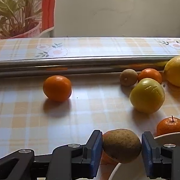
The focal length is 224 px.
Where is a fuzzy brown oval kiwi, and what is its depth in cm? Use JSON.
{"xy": [122, 144], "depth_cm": 13.8}
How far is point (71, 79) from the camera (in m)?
0.349
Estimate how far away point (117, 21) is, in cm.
150.8
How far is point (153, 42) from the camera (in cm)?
50.7
